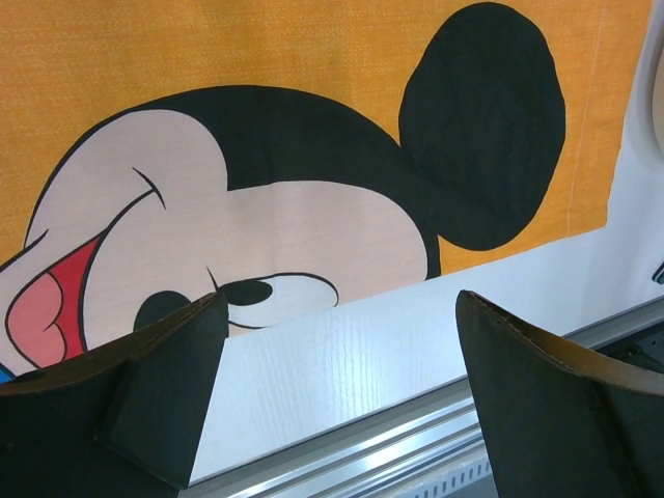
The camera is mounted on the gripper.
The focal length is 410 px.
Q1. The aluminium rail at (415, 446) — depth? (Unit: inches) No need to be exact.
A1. 15in

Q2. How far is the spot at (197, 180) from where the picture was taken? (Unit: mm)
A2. 210mm

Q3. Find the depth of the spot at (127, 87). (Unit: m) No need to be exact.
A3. 0.18m

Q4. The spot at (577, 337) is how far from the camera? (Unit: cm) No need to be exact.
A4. 41cm

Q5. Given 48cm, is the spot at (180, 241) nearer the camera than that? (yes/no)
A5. yes

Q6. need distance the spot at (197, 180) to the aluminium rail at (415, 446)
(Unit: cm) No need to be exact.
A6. 31cm

